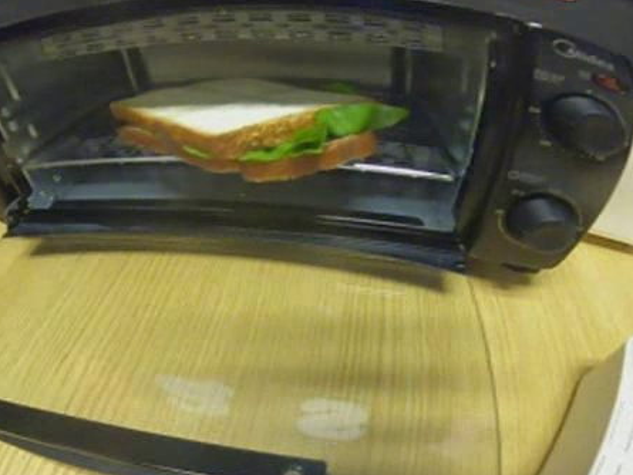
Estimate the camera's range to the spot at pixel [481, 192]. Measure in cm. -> About 24.8 centimetres
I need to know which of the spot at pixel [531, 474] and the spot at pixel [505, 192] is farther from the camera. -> The spot at pixel [505, 192]
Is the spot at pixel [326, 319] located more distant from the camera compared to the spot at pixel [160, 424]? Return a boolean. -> True
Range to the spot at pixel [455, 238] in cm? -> About 28.0 centimetres
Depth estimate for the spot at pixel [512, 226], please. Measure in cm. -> About 24.7 centimetres
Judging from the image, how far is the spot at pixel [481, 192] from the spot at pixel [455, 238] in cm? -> About 4.4 centimetres
